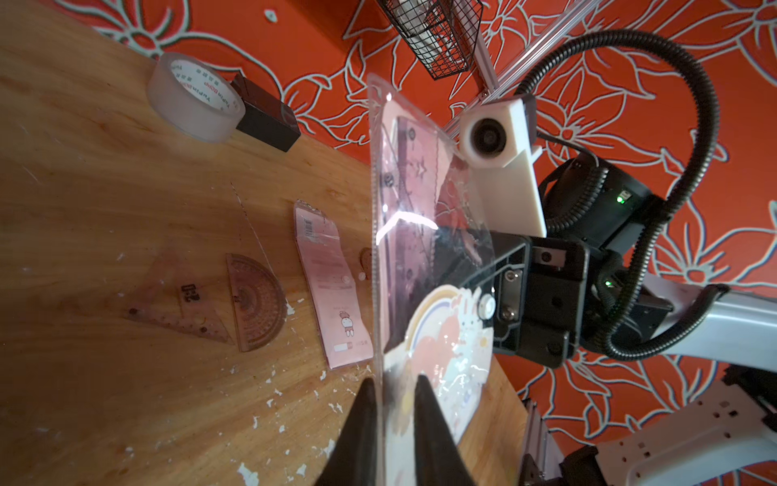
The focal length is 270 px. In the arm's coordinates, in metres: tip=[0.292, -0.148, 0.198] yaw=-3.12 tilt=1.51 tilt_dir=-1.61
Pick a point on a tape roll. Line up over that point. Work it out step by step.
Tape roll: pixel (192, 98)
Spot straight below the gripper: below the image
Offset right in the image ~ -0.203 m
Offset up in the image ~ 0.296 m
Image right, in the arm's axes = (cos(yaw), sin(yaw)) = (cos(-3.12), sin(-3.12)) = (-1.000, -0.022)
Image up, in the arm's axes = (-sin(yaw), cos(yaw)) = (0.022, -1.000)
Move = offset right * image right + offset up * image up = -0.203 * (-1.000, -0.022) + 0.296 * (0.022, -1.000) = (0.210, -0.292) m
Target = tip + move = (0.292, -0.148) + (0.210, -0.292) = (0.502, -0.440) m
Length of the move = sqrt(0.210**2 + (-0.292)**2) = 0.360 m
Lined up already (within 0.02 m)? 0.360 >= 0.02, so no
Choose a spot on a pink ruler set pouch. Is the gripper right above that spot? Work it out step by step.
Pink ruler set pouch: pixel (346, 341)
Spot straight below the gripper: below the image
Offset right in the image ~ 0.096 m
Offset up in the image ~ 0.170 m
Image right, in the arm's axes = (cos(yaw), sin(yaw)) = (cos(-3.12), sin(-3.12)) = (-1.000, -0.022)
Image up, in the arm's axes = (-sin(yaw), cos(yaw)) = (0.022, -1.000)
Move = offset right * image right + offset up * image up = 0.096 * (-1.000, -0.022) + 0.170 * (0.022, -1.000) = (-0.092, -0.172) m
Target = tip + move = (0.292, -0.148) + (-0.092, -0.172) = (0.200, -0.320) m
Length of the move = sqrt((-0.092)**2 + (-0.172)**2) = 0.195 m
Lined up (within 0.02 m)? 0.195 >= 0.02, so no
